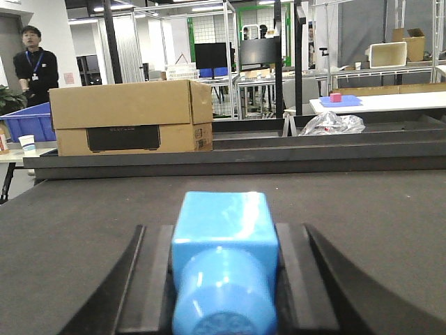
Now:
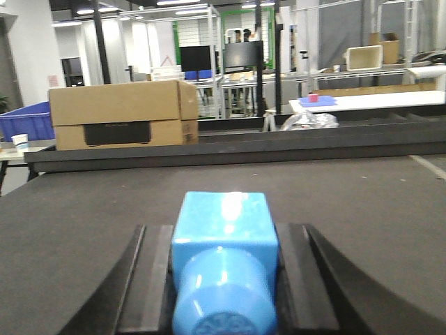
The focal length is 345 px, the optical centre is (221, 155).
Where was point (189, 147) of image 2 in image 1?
[202, 155]
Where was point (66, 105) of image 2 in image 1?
[69, 107]
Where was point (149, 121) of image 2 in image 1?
[158, 125]
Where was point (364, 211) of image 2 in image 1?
[412, 241]
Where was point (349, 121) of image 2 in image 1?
[377, 123]
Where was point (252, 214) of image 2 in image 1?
moved
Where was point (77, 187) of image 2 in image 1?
[77, 198]
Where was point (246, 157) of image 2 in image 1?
[265, 166]
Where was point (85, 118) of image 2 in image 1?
[88, 121]
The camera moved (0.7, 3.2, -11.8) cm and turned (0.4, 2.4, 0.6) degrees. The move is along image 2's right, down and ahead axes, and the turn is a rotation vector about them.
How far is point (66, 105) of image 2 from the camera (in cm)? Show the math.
Same point in image 1: (69, 107)
Lens distortion: small
Corrected for the turn = (69, 107) rotated by (-0.4, -2.4, -0.6) degrees = (51, 110)
Parallax in x = 51 - 66 = -15 px
Pixels from centre = 51 - 221 = -170 px
Depth = (focal length × move right - pixels from centre × move ahead) / parallax = (345 × 0.7 - (-170) × (-11.8)) / (-15) = (241.5 - 2006) / (-15) = -1764.5 / (-15) = 117.6 cm
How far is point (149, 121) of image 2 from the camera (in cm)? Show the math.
Same point in image 1: (158, 125)
Lens distortion: small
Corrected for the turn = (158, 125) rotated by (-0.4, -2.4, -0.6) degrees = (143, 128)
Parallax in y = 128 - 121 = 7 px, too small to triangulate
Estimated depth ≈ 114.5 cm
